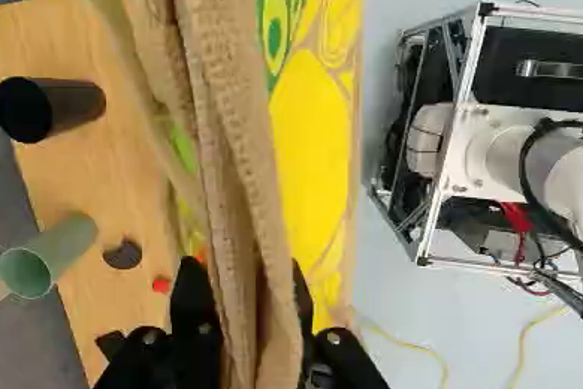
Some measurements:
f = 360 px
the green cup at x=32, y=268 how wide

Best guess: 73mm.

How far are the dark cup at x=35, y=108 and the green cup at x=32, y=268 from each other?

Estimated: 263mm.

